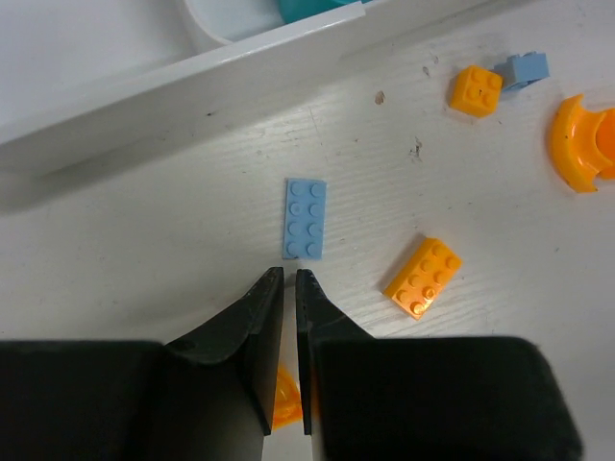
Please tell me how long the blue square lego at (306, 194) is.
0.031 m
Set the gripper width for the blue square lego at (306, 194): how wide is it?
0.016 m
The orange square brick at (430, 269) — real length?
0.031 m
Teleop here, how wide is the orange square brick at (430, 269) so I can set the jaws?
0.018 m
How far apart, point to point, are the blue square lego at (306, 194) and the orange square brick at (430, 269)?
0.060 m
